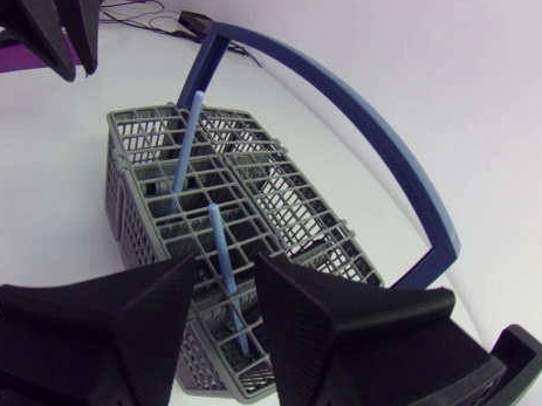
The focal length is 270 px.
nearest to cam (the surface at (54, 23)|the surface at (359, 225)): the surface at (54, 23)
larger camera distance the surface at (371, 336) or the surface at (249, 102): the surface at (249, 102)
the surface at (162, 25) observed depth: 76.5 cm
